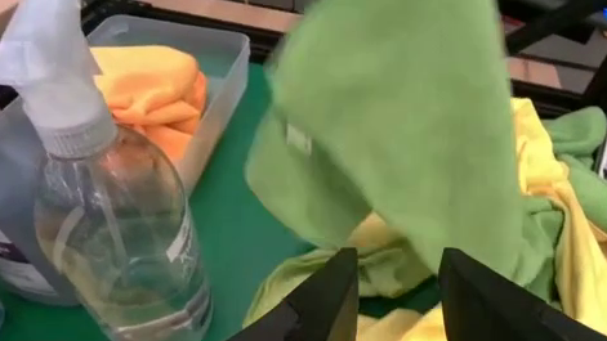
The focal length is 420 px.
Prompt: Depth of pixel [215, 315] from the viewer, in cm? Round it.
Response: Roughly 36 cm from the viewpoint.

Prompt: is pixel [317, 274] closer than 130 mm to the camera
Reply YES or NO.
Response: YES.

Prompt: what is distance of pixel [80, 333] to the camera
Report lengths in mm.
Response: The camera is 344 mm from pixel [80, 333].

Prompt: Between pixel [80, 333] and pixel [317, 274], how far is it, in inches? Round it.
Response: It comes to 13 in.

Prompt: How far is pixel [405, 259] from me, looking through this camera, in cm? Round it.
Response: 34 cm, roughly.

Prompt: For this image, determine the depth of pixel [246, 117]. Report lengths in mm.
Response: It's about 539 mm away.

